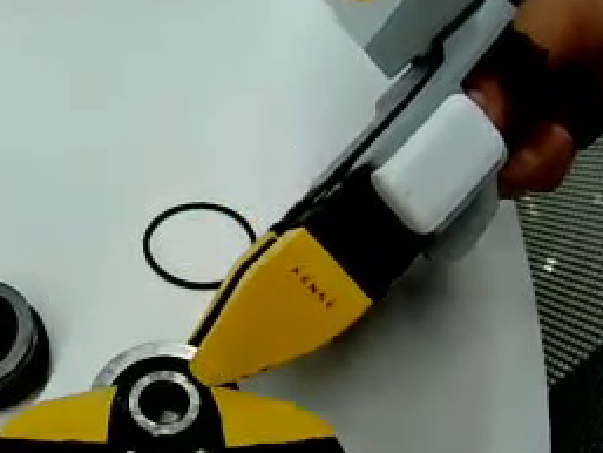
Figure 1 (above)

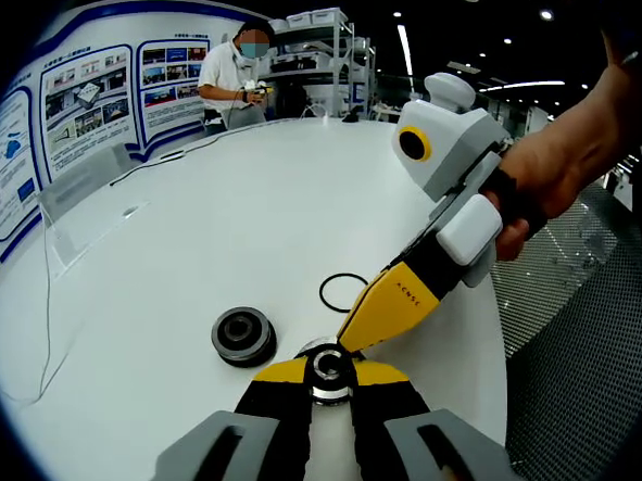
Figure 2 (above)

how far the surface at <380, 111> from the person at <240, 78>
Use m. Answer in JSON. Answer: {"answer_m": 4.225}
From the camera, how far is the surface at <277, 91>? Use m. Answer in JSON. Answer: {"answer_m": 2.252}
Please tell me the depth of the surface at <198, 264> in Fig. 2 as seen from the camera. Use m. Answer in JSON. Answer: {"answer_m": 0.220}
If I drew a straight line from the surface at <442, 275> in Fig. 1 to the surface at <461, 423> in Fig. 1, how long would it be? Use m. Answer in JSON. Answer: {"answer_m": 0.064}
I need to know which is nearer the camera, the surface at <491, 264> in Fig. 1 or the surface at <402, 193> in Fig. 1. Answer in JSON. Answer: {"answer": "surface at <402, 193> in Fig. 1"}
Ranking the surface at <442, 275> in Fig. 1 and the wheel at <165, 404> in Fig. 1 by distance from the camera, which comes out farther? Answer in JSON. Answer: {"answer": "surface at <442, 275> in Fig. 1"}
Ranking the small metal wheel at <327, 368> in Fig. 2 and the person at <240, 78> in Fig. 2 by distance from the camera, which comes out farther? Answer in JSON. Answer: {"answer": "person"}
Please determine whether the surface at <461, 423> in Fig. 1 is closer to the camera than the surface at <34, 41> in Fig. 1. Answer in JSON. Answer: {"answer": true}
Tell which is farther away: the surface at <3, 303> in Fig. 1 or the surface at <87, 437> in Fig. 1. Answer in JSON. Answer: {"answer": "surface at <3, 303> in Fig. 1"}
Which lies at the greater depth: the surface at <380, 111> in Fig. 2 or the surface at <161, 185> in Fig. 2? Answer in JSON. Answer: {"answer": "surface at <380, 111> in Fig. 2"}
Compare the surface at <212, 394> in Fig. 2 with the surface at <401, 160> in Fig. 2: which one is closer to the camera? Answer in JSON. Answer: {"answer": "surface at <212, 394> in Fig. 2"}
